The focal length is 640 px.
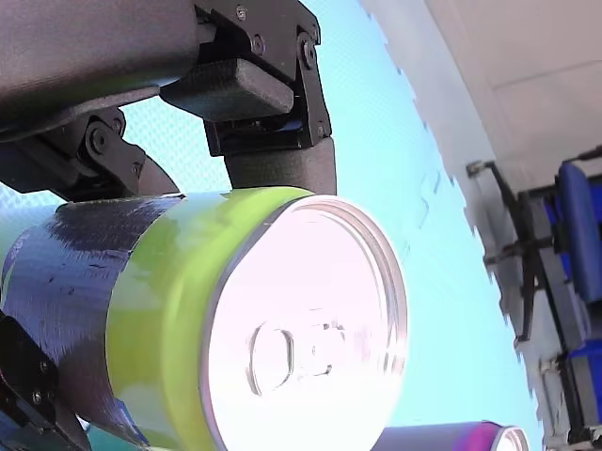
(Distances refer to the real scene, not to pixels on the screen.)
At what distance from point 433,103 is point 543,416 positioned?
4.389 ft

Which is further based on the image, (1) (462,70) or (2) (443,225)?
(1) (462,70)

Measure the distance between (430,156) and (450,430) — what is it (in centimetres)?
37.8

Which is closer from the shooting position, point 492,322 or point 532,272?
point 492,322

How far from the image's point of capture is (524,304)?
1.996 meters

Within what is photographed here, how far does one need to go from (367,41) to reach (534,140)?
200.1cm

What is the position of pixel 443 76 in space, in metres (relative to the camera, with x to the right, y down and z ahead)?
(0.652, -0.637, 2.059)

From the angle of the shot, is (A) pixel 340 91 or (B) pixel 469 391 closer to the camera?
(A) pixel 340 91

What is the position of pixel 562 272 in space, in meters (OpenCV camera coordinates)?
(1.312, 0.063, 2.438)

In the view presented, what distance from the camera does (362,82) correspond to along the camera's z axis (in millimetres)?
461

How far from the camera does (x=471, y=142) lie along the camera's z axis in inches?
84.13

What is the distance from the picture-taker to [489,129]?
2.289 m

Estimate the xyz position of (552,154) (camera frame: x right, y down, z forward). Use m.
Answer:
(1.151, -0.405, 2.191)

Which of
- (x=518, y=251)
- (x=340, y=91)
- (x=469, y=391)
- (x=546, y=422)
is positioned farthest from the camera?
(x=546, y=422)

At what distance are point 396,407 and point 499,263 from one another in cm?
181.5

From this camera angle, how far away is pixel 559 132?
212.9cm

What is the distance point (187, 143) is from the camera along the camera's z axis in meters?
0.307

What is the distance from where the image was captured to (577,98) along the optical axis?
202.1 centimetres

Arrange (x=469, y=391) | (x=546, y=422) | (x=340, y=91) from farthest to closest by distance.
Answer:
(x=546, y=422)
(x=469, y=391)
(x=340, y=91)

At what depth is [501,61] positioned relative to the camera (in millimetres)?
2122

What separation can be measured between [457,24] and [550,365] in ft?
4.656

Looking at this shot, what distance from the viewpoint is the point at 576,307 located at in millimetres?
2519

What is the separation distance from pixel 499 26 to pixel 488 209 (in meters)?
0.703
